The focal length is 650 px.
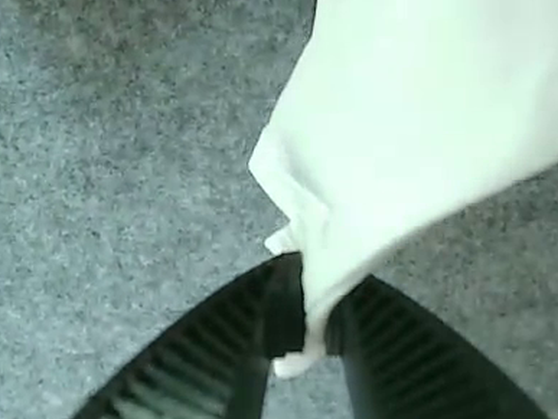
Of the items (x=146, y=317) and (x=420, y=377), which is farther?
(x=146, y=317)

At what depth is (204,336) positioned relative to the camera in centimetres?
10.8

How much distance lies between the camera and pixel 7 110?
0.211m

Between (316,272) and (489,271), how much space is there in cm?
7.7

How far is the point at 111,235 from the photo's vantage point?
0.709ft

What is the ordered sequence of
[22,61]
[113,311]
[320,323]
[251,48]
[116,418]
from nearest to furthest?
[116,418], [320,323], [251,48], [22,61], [113,311]

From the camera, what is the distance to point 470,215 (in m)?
0.180

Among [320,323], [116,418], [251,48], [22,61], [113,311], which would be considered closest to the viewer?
[116,418]

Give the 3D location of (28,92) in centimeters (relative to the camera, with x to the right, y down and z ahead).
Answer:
(-7.6, -3.6, 20.7)

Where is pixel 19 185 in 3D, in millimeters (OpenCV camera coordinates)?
(-82, -8, 219)

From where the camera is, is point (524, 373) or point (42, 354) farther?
point (42, 354)

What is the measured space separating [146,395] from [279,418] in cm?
13.4

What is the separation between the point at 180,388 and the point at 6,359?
171mm

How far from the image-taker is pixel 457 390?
3.63 inches

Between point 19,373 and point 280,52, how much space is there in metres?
0.150

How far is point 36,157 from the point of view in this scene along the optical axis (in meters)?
0.214

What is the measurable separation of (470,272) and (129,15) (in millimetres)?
124

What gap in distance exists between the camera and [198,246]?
0.684 feet

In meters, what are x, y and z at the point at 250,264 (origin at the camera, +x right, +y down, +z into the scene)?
(-0.009, 0.017, 0.206)

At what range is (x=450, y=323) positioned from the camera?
0.633 feet

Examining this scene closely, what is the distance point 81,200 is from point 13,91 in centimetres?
3.9

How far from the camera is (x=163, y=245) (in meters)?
0.212
